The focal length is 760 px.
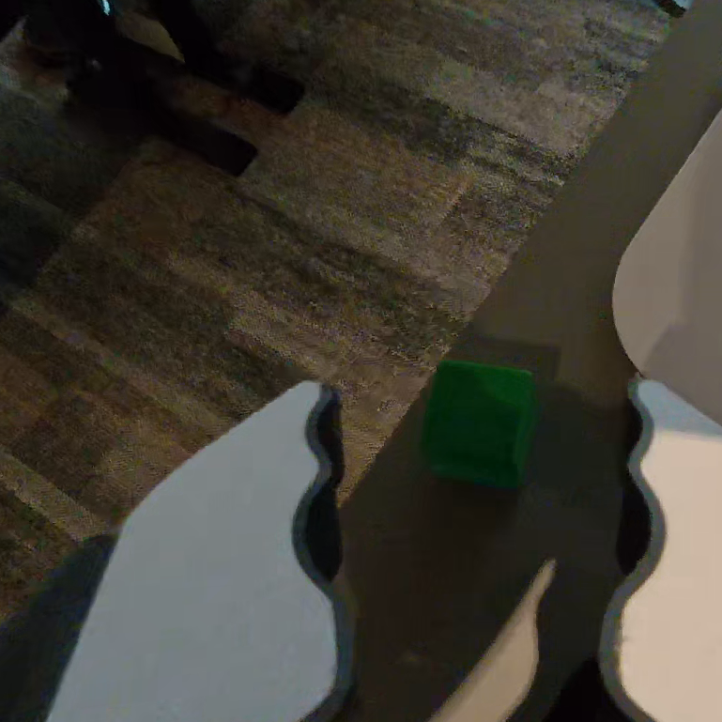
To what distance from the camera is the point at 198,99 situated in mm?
1893

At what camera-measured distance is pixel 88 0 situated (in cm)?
174.4

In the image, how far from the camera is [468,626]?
15.0 centimetres

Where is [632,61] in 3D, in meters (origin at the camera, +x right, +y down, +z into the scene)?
(0.577, -0.605, 1.587)

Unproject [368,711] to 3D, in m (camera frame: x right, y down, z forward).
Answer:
(0.002, 0.073, 0.149)

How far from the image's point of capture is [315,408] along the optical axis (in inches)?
4.71

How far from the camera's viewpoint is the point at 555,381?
0.554ft

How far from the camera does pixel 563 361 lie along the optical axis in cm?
17.1

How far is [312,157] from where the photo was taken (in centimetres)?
172.8

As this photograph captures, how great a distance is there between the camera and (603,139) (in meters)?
0.195

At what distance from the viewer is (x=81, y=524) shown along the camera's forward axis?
4.946 ft
